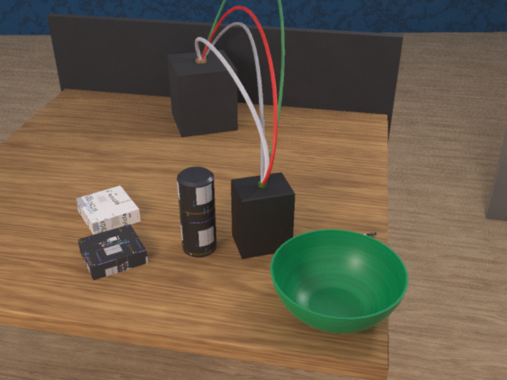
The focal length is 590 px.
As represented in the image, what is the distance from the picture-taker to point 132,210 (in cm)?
95.1

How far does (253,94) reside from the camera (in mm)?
1352

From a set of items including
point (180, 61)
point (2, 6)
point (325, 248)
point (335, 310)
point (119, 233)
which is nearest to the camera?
point (335, 310)

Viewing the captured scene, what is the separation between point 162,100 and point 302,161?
42.0 centimetres

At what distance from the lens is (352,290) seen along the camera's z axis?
0.823 meters

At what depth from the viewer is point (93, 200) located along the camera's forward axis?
0.974 m

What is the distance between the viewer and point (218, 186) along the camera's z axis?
1.062 meters

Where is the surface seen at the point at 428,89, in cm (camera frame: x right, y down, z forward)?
(90.3, -51.6, 302.2)

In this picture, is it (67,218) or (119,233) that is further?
(67,218)

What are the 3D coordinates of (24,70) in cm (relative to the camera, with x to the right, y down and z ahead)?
(-126.8, -66.4, 324.5)

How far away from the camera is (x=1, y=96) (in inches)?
115.57

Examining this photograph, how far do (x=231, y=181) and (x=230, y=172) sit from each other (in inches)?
8.96

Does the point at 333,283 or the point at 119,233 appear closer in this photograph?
the point at 333,283

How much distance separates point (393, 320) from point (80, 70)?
1.062 m

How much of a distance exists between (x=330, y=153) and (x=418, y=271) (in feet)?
2.667

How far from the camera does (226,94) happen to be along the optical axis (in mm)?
1198

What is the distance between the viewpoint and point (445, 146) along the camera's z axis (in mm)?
2503
